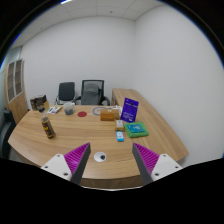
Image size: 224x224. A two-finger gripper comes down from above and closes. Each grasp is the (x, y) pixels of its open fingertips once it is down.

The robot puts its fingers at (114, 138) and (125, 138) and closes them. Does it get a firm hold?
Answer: Yes

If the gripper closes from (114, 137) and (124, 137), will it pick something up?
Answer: Yes

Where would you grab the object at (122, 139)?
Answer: [[115, 137], [124, 137]]

